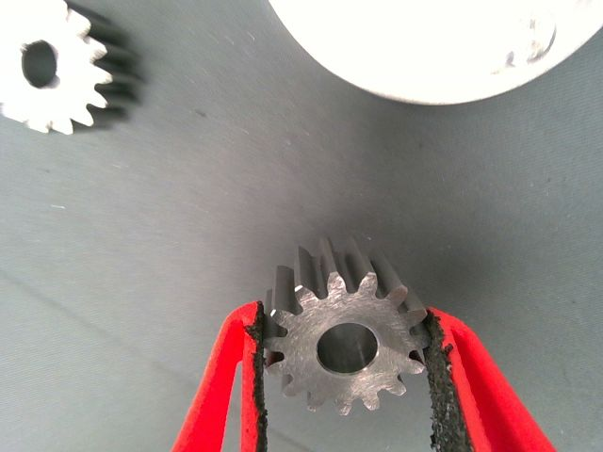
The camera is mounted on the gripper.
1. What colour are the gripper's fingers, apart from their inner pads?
The gripper's fingers are red.
2. Find the distance between the spot at (404, 160) and the camera. Report lengths in mm.
140 mm
3. Depth comparison between the small silvery-grey toothed metal gear at pixel (343, 344) and the spot at (401, 176): which is farther?
the spot at (401, 176)
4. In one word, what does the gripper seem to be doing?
Grasping
5. What distance is the spot at (518, 264) from the camera at? Report lengths in mm.
151 mm
6. Camera-to-spot at (335, 149) range? Report lengths in mm.
139 mm
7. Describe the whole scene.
A toothed metal gear with a round central hole sits between two red gripper fingers with dark, rough inner pads. Another gear, brightly lit, is at the top left on a dark grey surface. Part of a white, rounded object shows at the top right.
